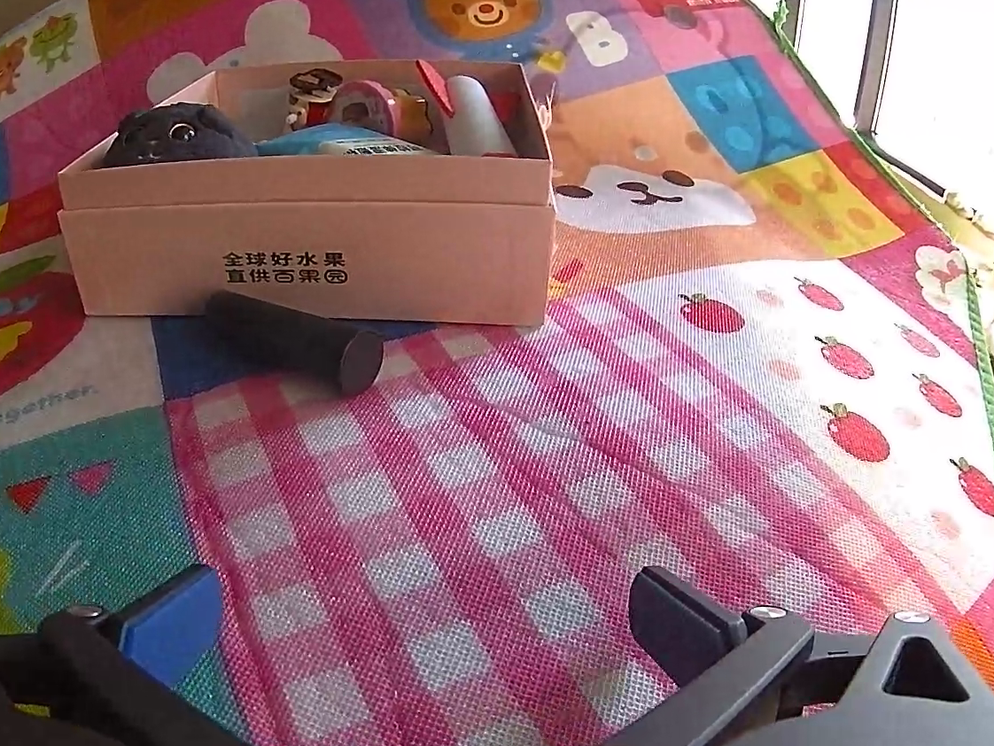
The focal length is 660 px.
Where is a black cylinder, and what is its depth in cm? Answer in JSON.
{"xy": [342, 355], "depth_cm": 20.9}
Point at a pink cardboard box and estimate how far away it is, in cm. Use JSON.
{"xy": [392, 235], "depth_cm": 23.3}
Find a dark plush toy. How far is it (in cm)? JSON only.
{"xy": [184, 131], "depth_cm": 23.2}
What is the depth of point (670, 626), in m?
0.113
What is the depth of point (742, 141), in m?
0.418
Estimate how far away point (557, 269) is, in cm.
29.4
